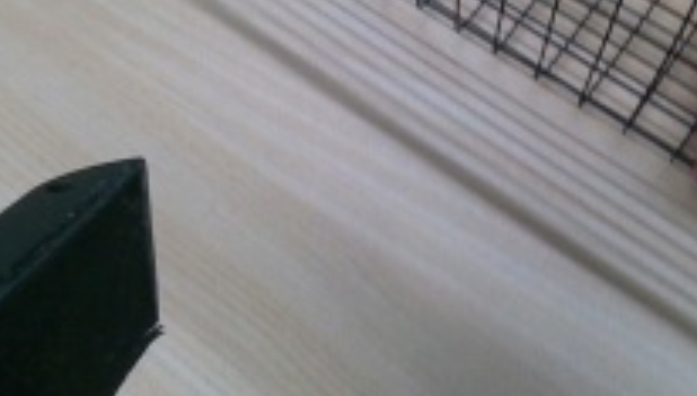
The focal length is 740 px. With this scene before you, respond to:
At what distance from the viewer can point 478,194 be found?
0.183 meters

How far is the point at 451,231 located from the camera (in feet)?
0.591

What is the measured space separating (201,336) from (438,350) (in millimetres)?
55

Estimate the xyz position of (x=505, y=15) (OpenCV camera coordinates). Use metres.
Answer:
(0.044, -0.051, 0.199)

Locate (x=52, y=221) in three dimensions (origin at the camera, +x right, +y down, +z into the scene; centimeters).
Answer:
(-2.8, 0.2, 7.5)

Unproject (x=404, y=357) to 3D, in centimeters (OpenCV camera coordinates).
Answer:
(1.3, 3.6, 17.1)

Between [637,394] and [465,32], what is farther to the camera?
[465,32]

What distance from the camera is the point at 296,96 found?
7.80 inches

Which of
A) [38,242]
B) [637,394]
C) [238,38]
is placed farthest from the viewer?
[238,38]

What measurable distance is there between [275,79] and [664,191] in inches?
4.16

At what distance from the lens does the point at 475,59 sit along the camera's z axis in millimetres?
196

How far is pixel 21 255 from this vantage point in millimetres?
69

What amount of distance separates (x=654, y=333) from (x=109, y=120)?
5.82 inches

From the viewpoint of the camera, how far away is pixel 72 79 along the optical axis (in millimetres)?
208

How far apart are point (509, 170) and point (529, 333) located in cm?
4.1

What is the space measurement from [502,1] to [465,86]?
2.6cm

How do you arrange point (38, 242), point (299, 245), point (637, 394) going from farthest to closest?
point (299, 245), point (637, 394), point (38, 242)

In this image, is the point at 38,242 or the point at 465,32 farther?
the point at 465,32

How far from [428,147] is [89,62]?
0.320 feet

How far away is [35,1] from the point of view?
219 mm

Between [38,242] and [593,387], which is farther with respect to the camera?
[593,387]

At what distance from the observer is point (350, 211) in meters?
0.185

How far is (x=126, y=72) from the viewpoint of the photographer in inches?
8.13
